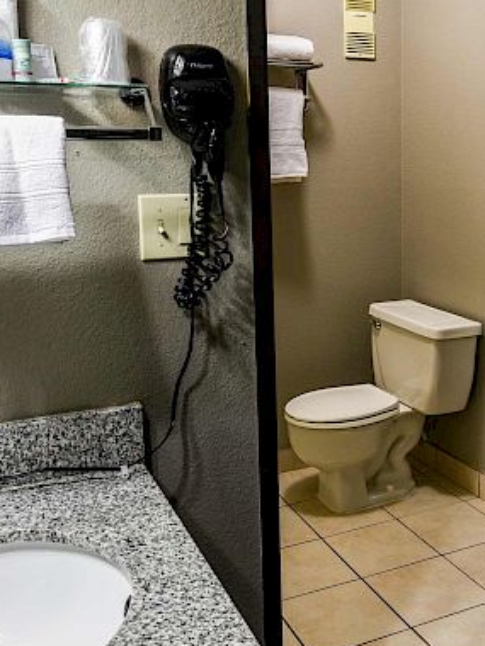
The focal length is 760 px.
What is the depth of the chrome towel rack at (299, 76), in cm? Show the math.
Endpoints: (269, 66), (323, 66)
True size ~ 21.2 cm
Apparent size = 323 - 269 = 54 px
Distance = focal length * true size / apparent size = 760 * 21.2 / 54 = 298.4 cm
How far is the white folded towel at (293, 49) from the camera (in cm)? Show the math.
Endpoints: (267, 47), (314, 49)
True size ~ 17.5 cm
Apparent size = sqrt((314 - 267)**2 + (49 - 47)**2) = 47 px
Distance = focal length * true size / apparent size = 760 * 17.5 / 47 = 283.0 cm
